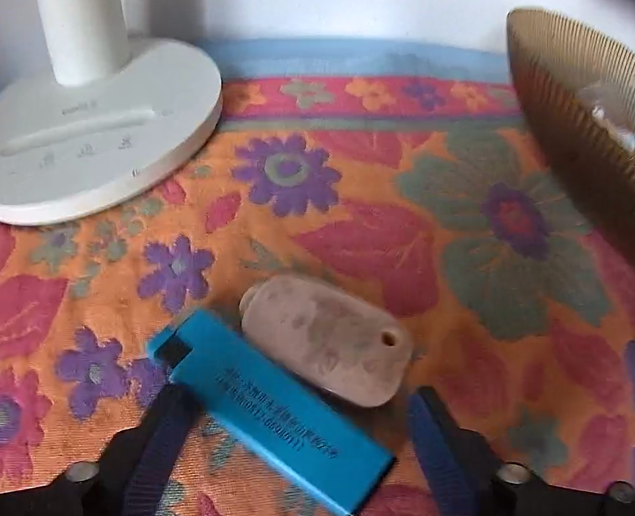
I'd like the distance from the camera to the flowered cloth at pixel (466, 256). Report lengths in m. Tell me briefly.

Looking through the camera, the flowered cloth at pixel (466, 256) is about 0.168 metres away.

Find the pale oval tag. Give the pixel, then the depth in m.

(334, 351), 0.124 metres

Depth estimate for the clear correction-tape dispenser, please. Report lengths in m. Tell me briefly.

I can't find the clear correction-tape dispenser in this picture.

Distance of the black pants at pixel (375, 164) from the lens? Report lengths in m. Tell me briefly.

I can't see the black pants here.

